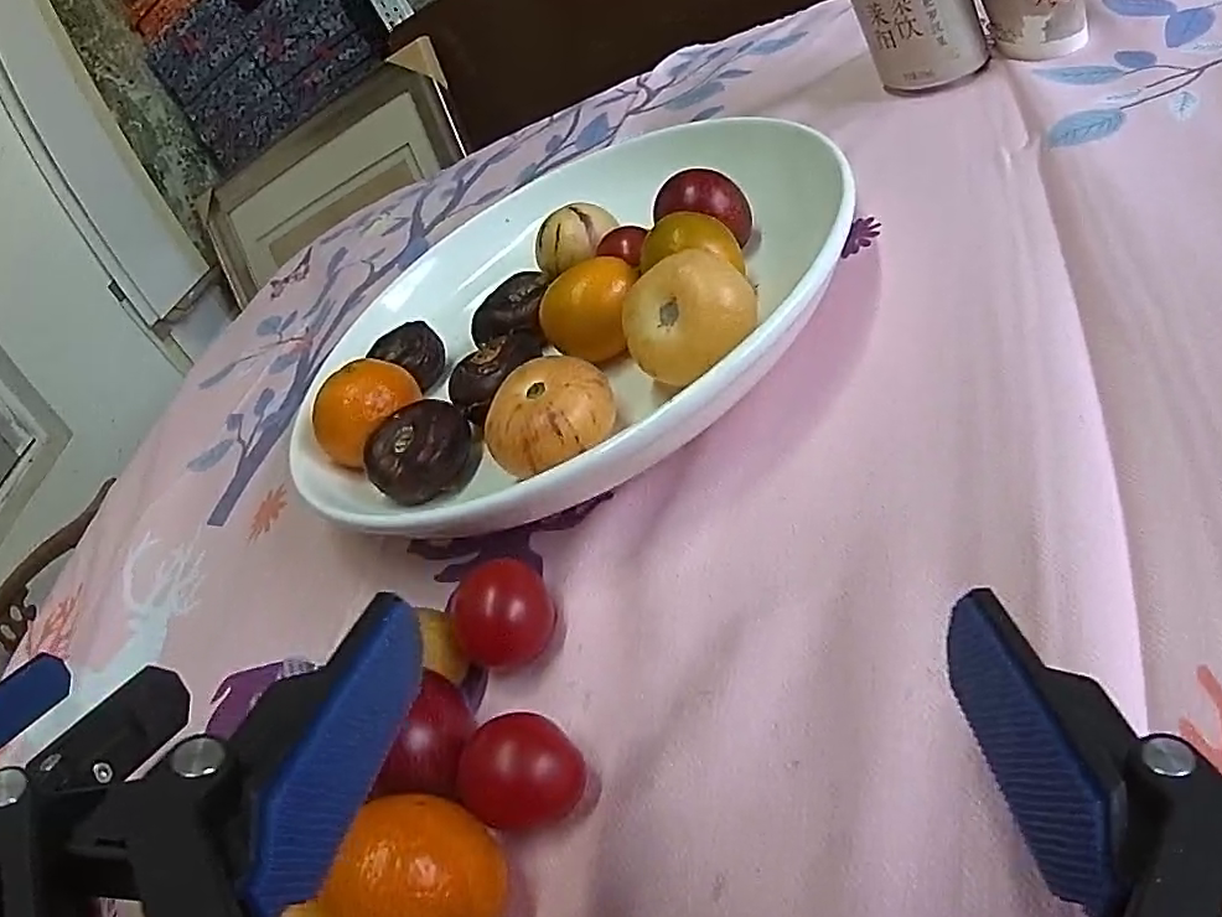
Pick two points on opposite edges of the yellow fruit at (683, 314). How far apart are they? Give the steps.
Physical size: about 4.3 cm
Edge pixels: (632, 359), (736, 269)
Apparent size = sqrt((736 - 632)^2 + (359 - 269)^2) = 138 px
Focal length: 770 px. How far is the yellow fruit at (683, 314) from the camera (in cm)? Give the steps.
Distance = focal length * physical size / apparent size = 770 * 4.3 / 138 = 24.0 cm
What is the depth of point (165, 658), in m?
0.288
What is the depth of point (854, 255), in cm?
28.2
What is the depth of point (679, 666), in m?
0.183
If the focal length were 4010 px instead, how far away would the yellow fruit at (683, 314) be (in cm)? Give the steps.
Distance = focal length * physical size / apparent size = 4010 * 4.3 / 138 = 124.9 cm
